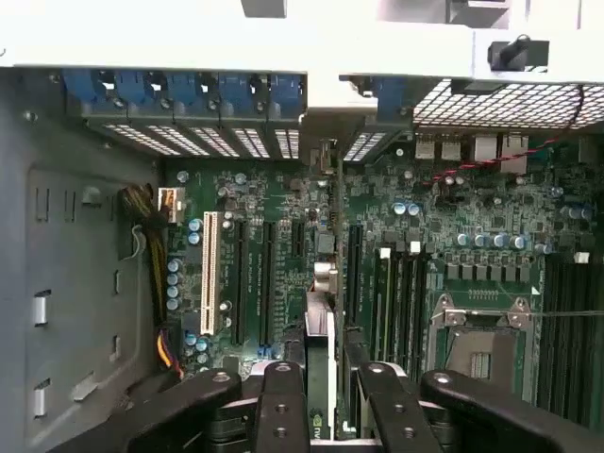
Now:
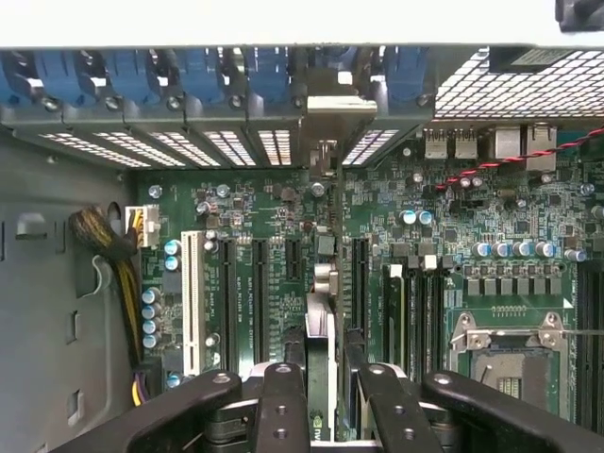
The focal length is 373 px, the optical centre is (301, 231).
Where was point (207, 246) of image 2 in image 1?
[225, 225]
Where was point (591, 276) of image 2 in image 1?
[557, 268]
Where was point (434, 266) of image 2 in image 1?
[418, 251]
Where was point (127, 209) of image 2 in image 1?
[160, 189]
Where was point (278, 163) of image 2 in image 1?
[289, 157]
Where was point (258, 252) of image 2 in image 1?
[268, 232]
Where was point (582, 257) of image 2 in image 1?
[548, 250]
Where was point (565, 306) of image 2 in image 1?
[533, 292]
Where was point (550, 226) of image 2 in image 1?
[523, 222]
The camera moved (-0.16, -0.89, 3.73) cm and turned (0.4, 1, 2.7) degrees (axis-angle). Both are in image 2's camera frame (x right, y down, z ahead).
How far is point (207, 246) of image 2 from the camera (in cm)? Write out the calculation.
Same point in image 1: (225, 225)
Lens distortion: small
With the camera's turn undone = (225, 225) rotated by (-0.4, -1, -2.7) degrees = (218, 231)
Shift in y = 231 - 246 = -15 px
Pixels from centre = 231 - 231 = 0 px
Depth = (focal length * move down - pixels from centre * move ahead) / shift = (373 * (-0.89) - 0 * 3.73) / (-15) = (-331.97 - 0) / (-15) = -331.97 / (-15) = 22.1 cm
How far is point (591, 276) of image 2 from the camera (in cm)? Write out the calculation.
Same point in image 1: (557, 268)
Lens distortion: small
With the camera's turn undone = (557, 268) rotated by (-0.4, -1, -2.7) degrees = (549, 258)
Shift in x = 549 - 591 = -42 px
Pixels from centre = 549 - 301 = 248 px
Depth = (focal length * move right - pixels from centre * move ahead) / shift = (373 * (-0.16) - 248 * 3.73) / (-42) = (-59.68 - 925.04) / (-42) = -984.72 / (-42) = 23.4 cm
